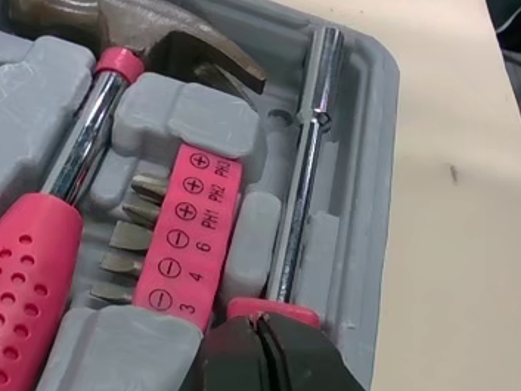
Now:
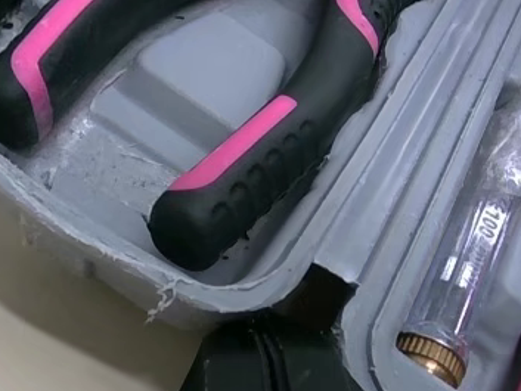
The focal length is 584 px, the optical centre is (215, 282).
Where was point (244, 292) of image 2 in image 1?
out of view
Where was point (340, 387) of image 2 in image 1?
on the gripper
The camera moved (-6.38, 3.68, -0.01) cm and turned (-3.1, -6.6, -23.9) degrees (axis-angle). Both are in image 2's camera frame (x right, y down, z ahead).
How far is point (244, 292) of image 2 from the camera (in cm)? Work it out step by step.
Same point in image 1: out of view, so can't triangulate
Depth ≈ 7.9 cm
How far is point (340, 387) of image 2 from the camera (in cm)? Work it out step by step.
Same point in image 1: it moves with the camera, so can't triangulate
Depth ≈ 6.8 cm
